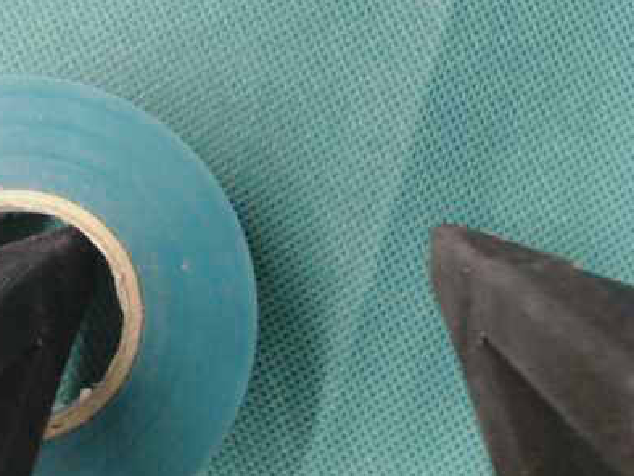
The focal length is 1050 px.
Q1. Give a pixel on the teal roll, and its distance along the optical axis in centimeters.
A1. [182, 282], 15 cm

